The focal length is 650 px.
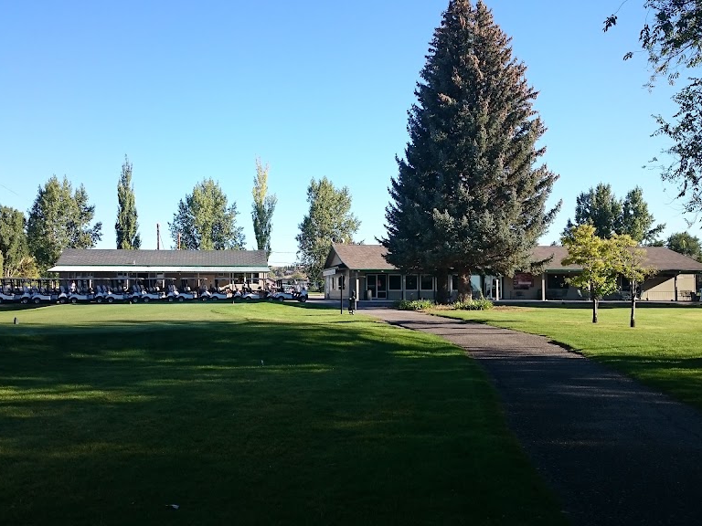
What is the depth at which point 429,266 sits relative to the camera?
136 feet

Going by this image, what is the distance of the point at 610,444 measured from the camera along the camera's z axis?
790 cm

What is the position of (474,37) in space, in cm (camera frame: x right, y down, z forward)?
(771, -1407, 4110)

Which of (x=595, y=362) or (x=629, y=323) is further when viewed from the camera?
(x=629, y=323)

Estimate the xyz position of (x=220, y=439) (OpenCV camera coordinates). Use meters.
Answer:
(-1.58, 2.15, 7.88)

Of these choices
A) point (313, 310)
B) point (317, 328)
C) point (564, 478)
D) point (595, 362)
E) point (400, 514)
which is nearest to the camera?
point (400, 514)

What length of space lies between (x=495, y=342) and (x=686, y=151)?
8493mm

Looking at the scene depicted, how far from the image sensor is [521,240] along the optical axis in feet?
133

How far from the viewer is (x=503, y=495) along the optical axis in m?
5.88

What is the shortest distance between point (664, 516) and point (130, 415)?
6.89 meters

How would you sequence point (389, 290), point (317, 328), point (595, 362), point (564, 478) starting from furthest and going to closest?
point (389, 290)
point (317, 328)
point (595, 362)
point (564, 478)

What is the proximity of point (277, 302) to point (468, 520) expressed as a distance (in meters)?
45.0

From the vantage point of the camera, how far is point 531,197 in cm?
4238

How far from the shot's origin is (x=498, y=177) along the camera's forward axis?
1601 inches

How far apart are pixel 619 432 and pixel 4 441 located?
7.71 metres

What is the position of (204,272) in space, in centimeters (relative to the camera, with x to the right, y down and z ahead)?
(-1456, 94, 6431)

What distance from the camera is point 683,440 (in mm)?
8193

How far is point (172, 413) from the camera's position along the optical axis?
9.42 m

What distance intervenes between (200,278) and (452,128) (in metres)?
33.1

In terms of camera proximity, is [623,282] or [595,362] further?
[623,282]

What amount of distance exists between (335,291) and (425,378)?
159 feet

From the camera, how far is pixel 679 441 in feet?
26.7

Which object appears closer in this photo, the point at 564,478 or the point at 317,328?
the point at 564,478
